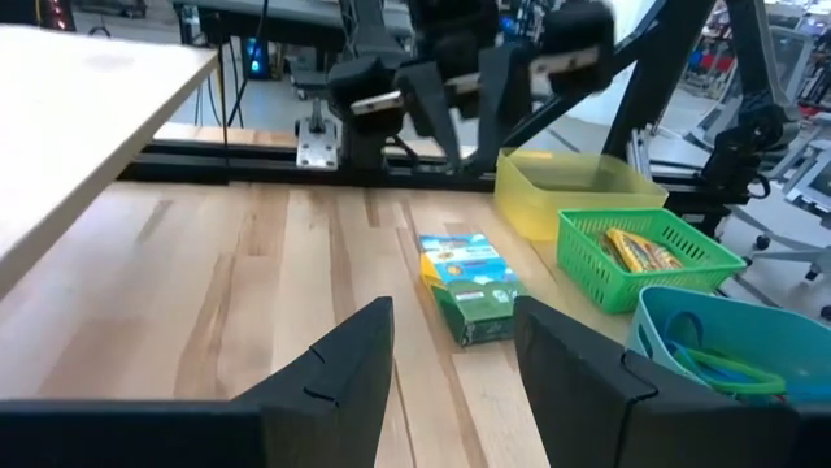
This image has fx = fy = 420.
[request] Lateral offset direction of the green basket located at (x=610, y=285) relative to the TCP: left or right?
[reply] Right.
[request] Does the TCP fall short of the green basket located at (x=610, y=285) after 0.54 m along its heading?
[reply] Nope.
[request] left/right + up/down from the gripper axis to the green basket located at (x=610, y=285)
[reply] Right by 0.160 m; down by 0.113 m.
